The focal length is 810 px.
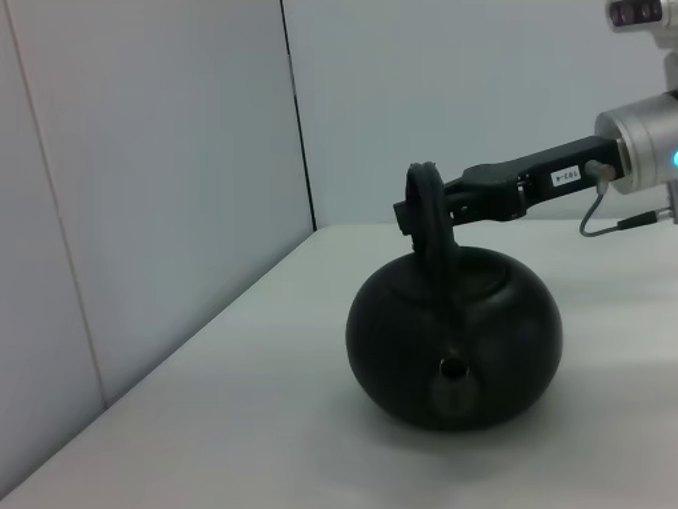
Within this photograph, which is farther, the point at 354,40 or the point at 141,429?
the point at 354,40

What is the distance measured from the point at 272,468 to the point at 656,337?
11.27 inches

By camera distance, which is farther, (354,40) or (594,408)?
(354,40)

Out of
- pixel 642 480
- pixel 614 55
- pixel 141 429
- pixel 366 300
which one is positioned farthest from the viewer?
pixel 614 55

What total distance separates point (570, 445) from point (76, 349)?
0.34 m

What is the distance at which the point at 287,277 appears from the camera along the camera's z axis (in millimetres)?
819

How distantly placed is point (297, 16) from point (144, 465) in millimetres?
534

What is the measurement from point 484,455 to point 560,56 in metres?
0.47

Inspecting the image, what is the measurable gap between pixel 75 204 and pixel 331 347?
8.87 inches

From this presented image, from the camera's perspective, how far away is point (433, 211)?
0.47 m

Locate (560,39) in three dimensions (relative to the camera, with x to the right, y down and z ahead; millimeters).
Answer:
(213, -208, 795)

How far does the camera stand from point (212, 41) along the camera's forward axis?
2.443 feet

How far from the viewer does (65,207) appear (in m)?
0.57

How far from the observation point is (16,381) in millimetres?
530

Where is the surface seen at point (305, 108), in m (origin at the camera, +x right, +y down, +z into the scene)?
(-0.038, -0.165, 0.912)

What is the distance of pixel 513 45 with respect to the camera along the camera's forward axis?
81.2cm

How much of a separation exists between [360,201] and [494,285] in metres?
0.48

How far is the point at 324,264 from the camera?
0.84 meters

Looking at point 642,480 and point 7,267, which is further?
point 7,267

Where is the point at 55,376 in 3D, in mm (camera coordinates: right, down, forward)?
(-198, 85, 564)

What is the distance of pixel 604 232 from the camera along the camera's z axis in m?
0.79

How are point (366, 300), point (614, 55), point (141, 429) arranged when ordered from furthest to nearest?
point (614, 55)
point (141, 429)
point (366, 300)

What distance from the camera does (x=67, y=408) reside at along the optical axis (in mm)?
574
